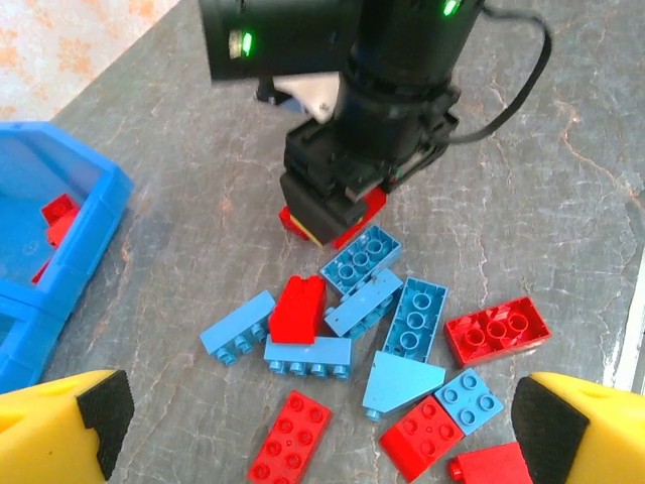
Query: Forward gap along the approach axis between gripper tips and the light blue brick at pixel 232,338? Round it.
Result: 0.17 metres.
Query: In the eye-in-hand camera, how far vertically is the red lego at pixel 283,459 from the gripper's approach line? Round it.
Result: 0.17 metres down.
Query: Side offset from my fingertips to the light blue brick at pixel 232,338? Round it.
Result: 0.07 metres left.
Query: After going 0.2 metres forward, am I still short of the red lego at pixel 283,459? (Y/N)
Result: N.
Query: Does the end effector need a leftward or rightward shift to align with the red lego at pixel 283,459?
Result: Left.
